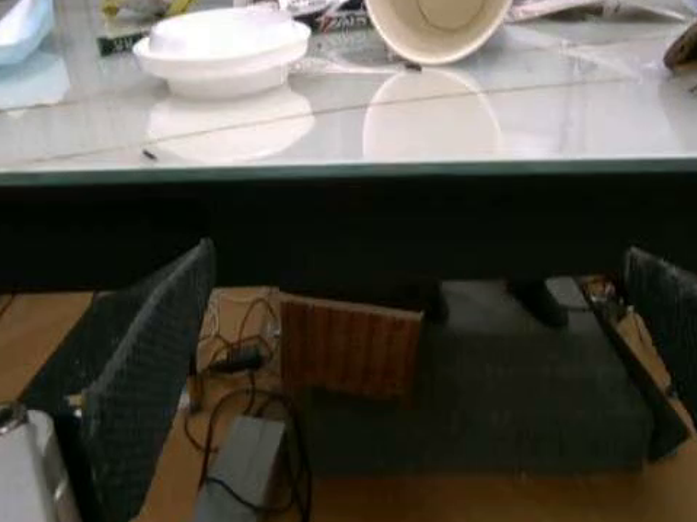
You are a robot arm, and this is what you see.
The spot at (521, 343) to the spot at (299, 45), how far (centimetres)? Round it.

That's roughly 108 cm.

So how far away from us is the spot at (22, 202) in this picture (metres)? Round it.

Close to 0.18 m.

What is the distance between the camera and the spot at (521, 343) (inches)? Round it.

Around 47 in.

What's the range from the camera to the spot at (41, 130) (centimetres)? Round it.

That's 21 cm.

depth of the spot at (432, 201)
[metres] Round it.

I'd estimate 0.18 m.

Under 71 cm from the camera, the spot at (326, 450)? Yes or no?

No

